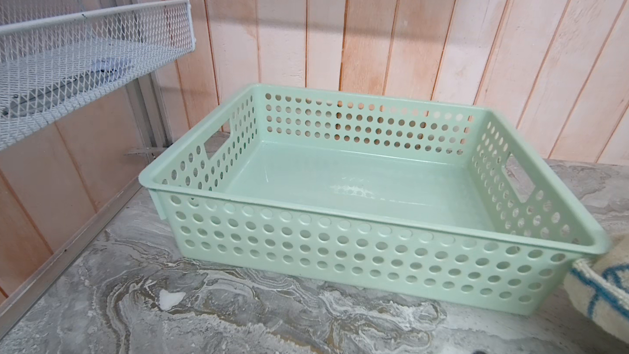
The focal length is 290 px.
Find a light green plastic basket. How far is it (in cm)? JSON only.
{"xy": [404, 196], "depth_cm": 36.7}
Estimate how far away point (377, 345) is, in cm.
21.8
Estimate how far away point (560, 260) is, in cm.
19.6
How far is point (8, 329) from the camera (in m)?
0.21
